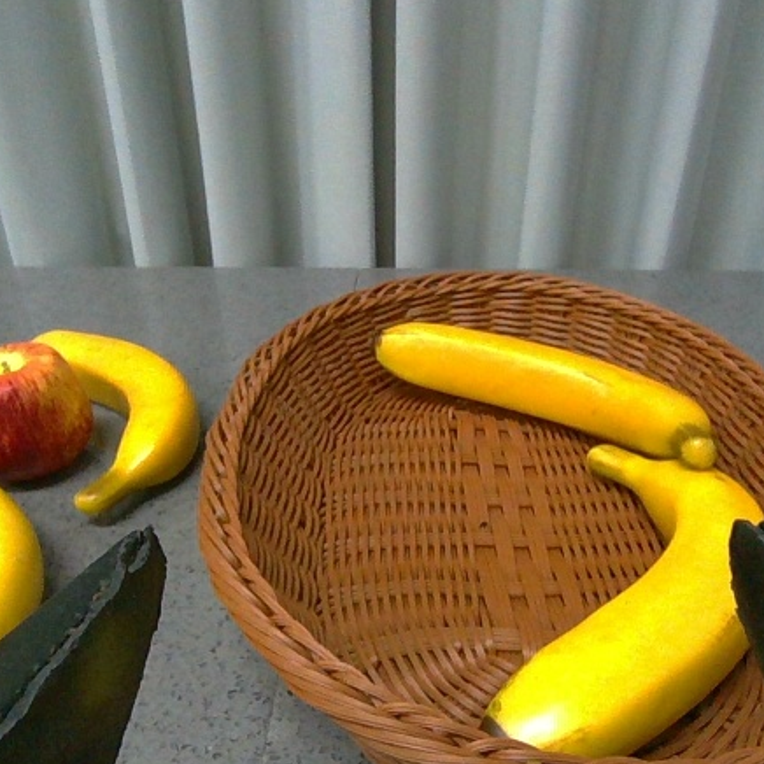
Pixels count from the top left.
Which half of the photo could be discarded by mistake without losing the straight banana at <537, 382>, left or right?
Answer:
left
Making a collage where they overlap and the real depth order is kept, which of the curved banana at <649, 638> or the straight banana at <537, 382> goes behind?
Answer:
the straight banana
